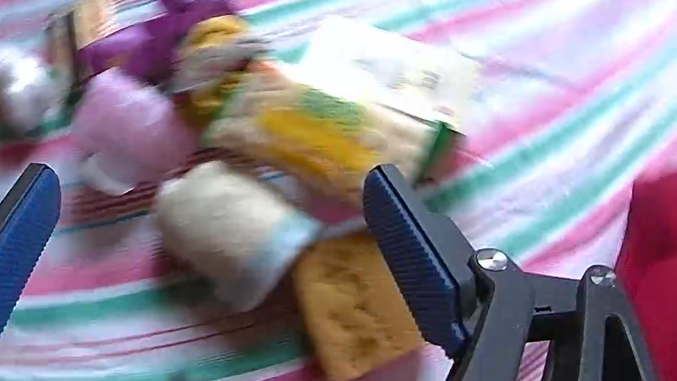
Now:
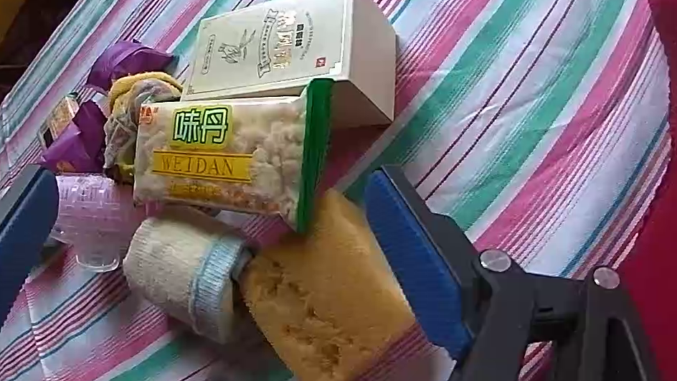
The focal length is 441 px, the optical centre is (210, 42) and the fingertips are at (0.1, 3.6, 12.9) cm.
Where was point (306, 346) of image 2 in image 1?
[342, 333]
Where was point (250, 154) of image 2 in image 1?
[368, 152]
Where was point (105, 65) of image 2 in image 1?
out of view
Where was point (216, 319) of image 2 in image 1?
[264, 286]
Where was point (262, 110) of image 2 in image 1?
[390, 122]
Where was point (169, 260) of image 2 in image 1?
[237, 212]
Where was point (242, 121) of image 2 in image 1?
[368, 121]
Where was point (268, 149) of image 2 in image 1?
[389, 155]
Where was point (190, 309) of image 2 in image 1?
[240, 267]
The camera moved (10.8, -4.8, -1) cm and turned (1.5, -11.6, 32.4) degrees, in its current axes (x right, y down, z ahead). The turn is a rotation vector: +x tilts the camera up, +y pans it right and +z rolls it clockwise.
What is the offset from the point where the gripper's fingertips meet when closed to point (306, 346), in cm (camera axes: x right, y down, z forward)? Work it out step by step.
Match in image 1: (342, 333)
Lens distortion: too large to triangulate
Depth by eye ≈ 14.1 cm
Right of the camera ≈ 3.8 cm
Down from the camera ≈ 12.0 cm
Offset = (right, down, depth) − fingertips = (3.8, 12.0, 14.1) − (0.1, 3.6, 12.9) = (3.7, 8.4, 1.2) cm
Between the fingers? no
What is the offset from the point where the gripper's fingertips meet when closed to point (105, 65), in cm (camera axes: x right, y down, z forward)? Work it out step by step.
Match in image 1: out of view, so can't triangulate
Depth by eye ≈ 33.0 cm
Right of the camera ≈ -8.1 cm
Down from the camera ≈ 1.8 cm
Offset = (right, down, depth) − fingertips = (-8.1, 1.8, 33.0) − (0.1, 3.6, 12.9) = (-8.2, -1.8, 20.1) cm
Between the fingers? no
